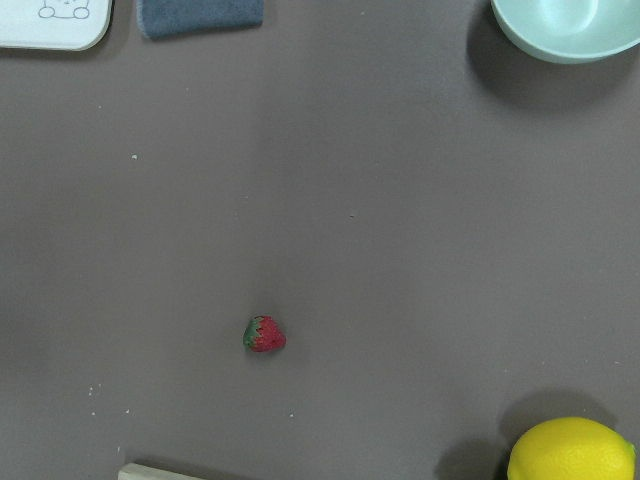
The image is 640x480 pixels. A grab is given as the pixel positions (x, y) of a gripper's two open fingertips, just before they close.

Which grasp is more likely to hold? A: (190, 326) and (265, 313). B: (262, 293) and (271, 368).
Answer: B

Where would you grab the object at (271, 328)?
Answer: [[252, 306], [281, 358]]

